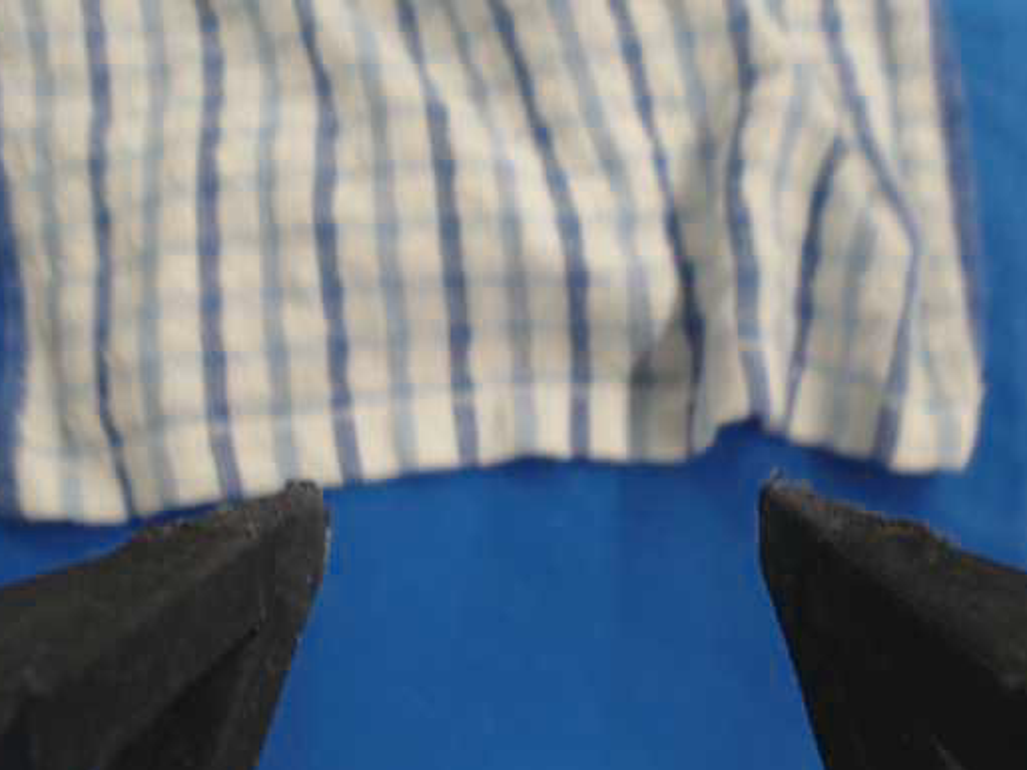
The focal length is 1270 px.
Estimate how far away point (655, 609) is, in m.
0.29
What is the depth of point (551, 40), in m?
0.32
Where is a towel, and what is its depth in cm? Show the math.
Position in the image: (487, 240)
Opposite edges: (12, 263), (958, 227)
Span in pixels = sqrt((958 - 12)**2 + (263 - 227)**2) = 947 px
Physical span ~ 23.8 cm
Depth = focal length * physical span / span in pixels = 1270 * 23.8 / 947 = 31.9 cm
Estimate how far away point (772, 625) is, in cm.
29.2
